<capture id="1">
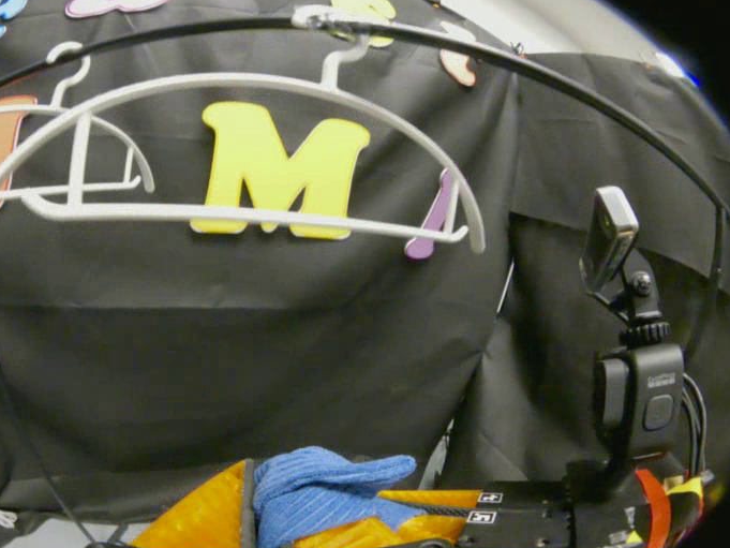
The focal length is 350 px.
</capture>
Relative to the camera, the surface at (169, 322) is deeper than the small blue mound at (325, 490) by 50 cm.
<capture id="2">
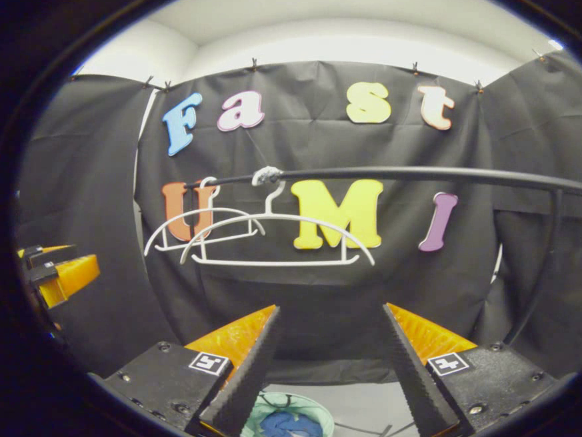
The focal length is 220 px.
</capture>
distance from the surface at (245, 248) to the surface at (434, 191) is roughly 86 cm
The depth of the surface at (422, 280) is 78 cm.
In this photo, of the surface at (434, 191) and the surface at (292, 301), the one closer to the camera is the surface at (434, 191).
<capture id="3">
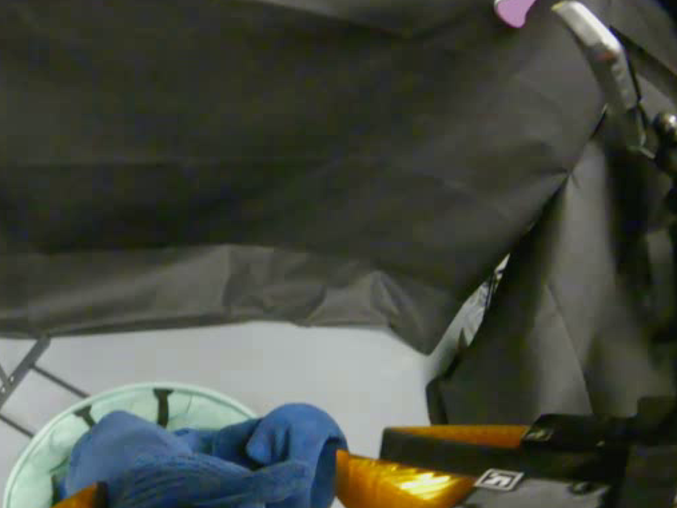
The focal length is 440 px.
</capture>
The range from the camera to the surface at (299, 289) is 105 cm.
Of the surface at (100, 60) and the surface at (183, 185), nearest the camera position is the surface at (100, 60).
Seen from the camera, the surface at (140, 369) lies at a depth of 83 cm.
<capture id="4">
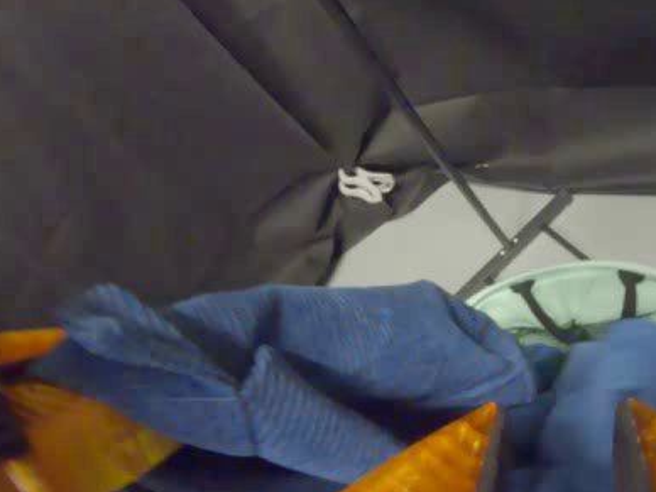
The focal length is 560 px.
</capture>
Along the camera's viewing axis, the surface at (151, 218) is 106 cm out.
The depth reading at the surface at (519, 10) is 66 cm.
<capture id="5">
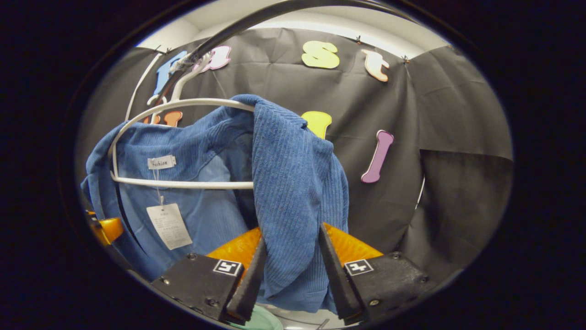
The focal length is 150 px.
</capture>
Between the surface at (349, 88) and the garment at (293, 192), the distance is 69 cm.
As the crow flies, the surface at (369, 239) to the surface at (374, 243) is 6 cm.
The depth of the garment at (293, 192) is 11 cm.
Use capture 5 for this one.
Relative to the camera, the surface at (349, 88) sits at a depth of 56 cm.
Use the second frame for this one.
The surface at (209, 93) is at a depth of 88 cm.
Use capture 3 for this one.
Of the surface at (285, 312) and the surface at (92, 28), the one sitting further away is the surface at (285, 312).
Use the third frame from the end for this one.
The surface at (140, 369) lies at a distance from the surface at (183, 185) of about 48 cm.
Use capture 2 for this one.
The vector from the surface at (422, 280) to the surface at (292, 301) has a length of 60 cm.
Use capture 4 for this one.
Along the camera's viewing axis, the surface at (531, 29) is 68 cm out.
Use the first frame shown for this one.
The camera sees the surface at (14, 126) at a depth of 29 cm.
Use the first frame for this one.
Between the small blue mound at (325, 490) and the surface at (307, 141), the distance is 68 cm.
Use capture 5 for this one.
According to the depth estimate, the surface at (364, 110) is 58 cm from the camera.
